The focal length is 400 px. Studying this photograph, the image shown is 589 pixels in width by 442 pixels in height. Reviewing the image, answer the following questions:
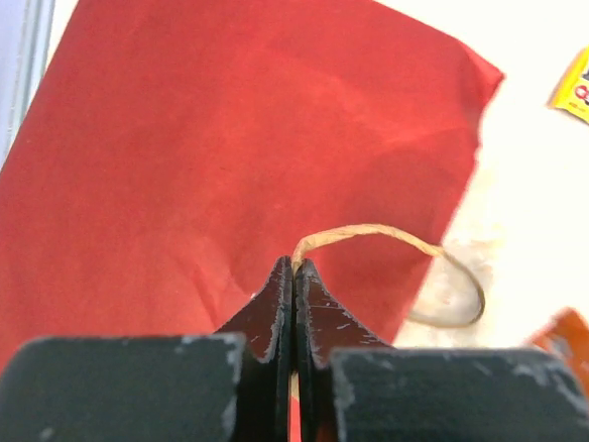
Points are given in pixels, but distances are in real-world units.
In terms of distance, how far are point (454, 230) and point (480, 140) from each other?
83 mm

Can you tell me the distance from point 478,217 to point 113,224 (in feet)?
1.061

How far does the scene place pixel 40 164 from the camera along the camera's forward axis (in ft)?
1.165

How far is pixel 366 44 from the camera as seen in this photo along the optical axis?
0.353m

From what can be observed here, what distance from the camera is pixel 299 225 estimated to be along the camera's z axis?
35.2cm

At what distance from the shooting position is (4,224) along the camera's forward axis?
1.159 ft

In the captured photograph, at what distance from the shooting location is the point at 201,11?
0.357 meters

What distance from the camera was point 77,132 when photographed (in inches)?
13.95

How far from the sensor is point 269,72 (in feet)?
1.169

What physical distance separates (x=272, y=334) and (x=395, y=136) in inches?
11.81

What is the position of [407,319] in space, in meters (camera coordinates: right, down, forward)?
(0.101, 0.087, 0.350)

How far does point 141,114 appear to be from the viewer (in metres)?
0.354

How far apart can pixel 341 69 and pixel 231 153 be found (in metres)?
0.125

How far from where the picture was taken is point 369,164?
1.150 ft

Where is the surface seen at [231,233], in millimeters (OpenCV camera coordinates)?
(-56, 11, 354)

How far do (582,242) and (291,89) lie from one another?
0.949 feet

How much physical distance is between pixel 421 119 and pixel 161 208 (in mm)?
244

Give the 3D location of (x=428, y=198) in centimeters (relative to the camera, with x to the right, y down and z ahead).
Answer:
(11.9, -2.0, 35.0)
